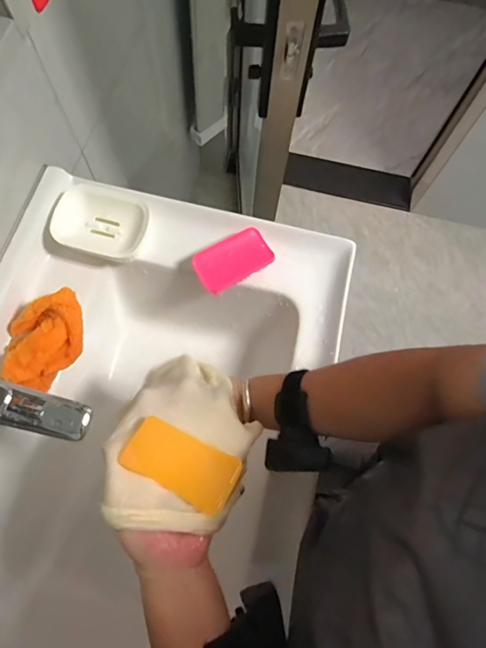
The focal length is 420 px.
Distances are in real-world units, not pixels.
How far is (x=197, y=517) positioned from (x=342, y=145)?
1680mm

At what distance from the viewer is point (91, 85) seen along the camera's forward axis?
0.733 meters

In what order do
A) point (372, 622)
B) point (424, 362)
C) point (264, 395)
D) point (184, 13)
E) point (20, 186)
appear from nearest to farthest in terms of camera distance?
point (372, 622)
point (424, 362)
point (264, 395)
point (20, 186)
point (184, 13)

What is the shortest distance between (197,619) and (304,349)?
346mm

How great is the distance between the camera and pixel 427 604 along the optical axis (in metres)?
0.232

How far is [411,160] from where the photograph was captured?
5.613ft

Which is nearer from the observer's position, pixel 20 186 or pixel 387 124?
pixel 20 186

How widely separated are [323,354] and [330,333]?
0.118 ft

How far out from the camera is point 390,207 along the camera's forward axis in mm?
1680

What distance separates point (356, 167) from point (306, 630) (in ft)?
5.586

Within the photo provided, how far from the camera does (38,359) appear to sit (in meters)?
0.561

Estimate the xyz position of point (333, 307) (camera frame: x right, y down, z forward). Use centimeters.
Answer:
(13.2, -2.4, 61.8)

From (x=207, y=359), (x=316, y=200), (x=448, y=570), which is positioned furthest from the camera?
(x=316, y=200)

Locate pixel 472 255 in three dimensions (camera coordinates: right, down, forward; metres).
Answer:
(0.894, -0.267, 1.647)

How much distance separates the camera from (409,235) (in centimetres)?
166.2

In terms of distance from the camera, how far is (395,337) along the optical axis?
142.3 cm

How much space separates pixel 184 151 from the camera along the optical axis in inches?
51.94

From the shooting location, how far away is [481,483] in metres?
0.243

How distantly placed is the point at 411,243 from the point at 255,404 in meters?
1.387

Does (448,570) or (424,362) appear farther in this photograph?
(424,362)

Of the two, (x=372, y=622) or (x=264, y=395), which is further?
(x=264, y=395)

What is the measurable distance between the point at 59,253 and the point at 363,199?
53.52 inches

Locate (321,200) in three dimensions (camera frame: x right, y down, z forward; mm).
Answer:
(310, -491, 1672)
